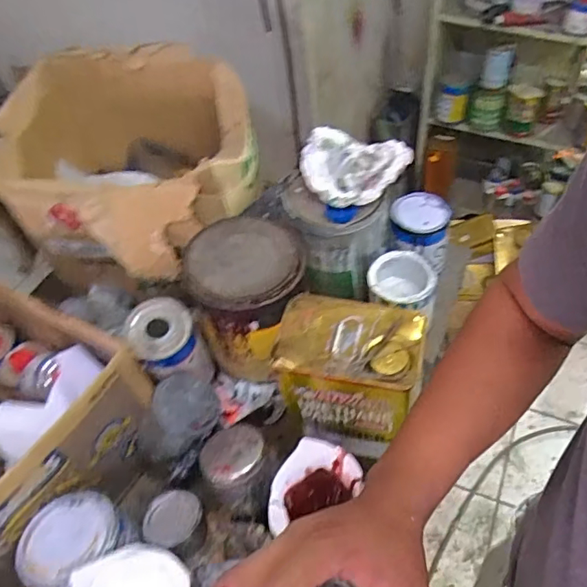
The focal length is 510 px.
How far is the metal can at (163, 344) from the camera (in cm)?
68.5
